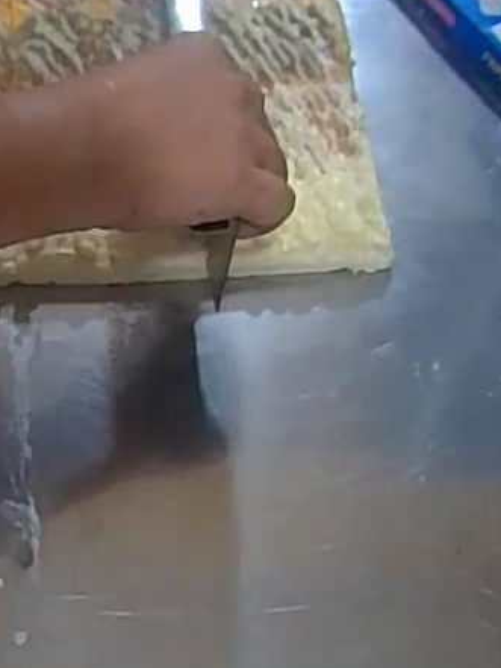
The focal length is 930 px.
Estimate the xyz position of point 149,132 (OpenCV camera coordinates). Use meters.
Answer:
(-0.039, -0.076, 0.354)

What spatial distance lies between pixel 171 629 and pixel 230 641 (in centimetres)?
2.6

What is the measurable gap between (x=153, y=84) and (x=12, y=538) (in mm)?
205

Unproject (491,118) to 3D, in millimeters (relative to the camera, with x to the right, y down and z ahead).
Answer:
(148, -132, 583)

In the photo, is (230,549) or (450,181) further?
(450,181)

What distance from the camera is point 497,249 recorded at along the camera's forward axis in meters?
0.531

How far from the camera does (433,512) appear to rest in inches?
17.46

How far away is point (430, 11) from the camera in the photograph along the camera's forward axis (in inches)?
24.36

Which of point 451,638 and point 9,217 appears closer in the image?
point 9,217

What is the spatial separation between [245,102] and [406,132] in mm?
215

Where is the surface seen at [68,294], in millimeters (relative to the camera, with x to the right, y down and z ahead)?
(-96, -21, 490)

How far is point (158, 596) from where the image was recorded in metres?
0.405

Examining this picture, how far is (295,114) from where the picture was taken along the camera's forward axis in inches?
21.37

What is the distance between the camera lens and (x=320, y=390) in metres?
0.473

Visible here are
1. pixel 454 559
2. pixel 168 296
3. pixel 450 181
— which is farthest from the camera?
pixel 450 181

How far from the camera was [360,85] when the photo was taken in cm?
57.6

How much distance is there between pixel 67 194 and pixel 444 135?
0.304 meters

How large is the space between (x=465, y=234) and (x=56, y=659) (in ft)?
1.040

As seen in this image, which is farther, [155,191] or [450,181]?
[450,181]

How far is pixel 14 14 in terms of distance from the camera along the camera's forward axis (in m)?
0.567

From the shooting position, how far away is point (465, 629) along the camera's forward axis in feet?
1.353

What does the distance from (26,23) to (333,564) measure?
36.1cm

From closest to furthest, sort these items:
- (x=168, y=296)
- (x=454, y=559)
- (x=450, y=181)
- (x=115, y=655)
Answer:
(x=115, y=655), (x=454, y=559), (x=168, y=296), (x=450, y=181)
